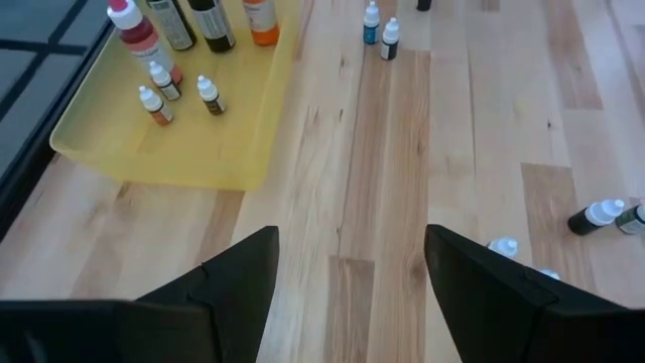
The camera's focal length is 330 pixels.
1. which way does the dark food coloring bottle located at 599,215 need to move to get to the yellow tray located at 209,150? left or right?
left
2. To reach the dark food coloring bottle located at 599,215, does the tiny food coloring bottle located at 207,89 need to go left or right, judging by the image?
right
3. Looking at the frame, which way is the yellow tray located at 209,150 from the tiny food coloring bottle located at 207,89, up or down?
down
4. Moving the dark food coloring bottle located at 599,215 toward the tiny food coloring bottle located at 207,89: up or down, as seen in the picture?
up
